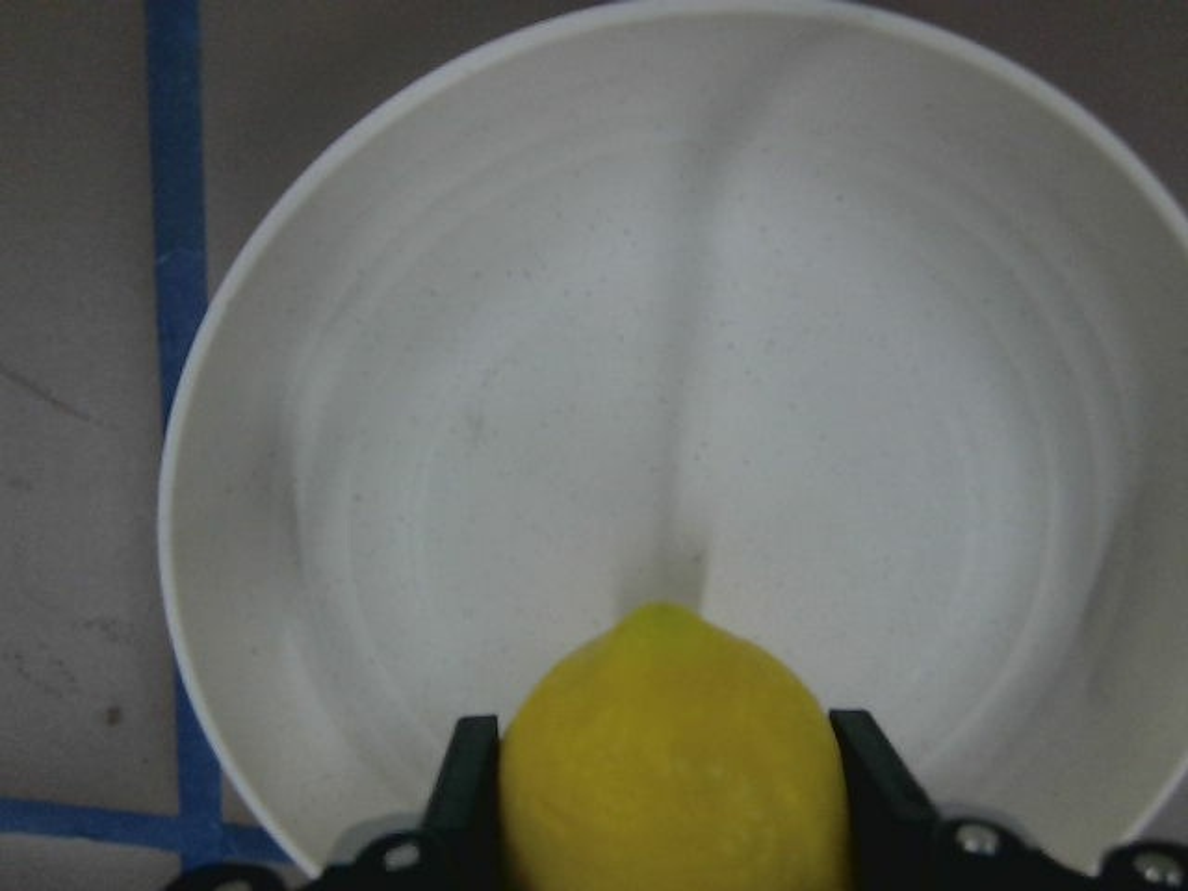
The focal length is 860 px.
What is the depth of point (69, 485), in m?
0.180
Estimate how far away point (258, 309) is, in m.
0.148
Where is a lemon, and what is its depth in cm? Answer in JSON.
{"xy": [671, 761], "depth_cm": 11.8}
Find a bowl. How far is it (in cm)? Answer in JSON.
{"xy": [765, 314], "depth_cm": 16.3}
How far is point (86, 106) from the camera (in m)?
0.159
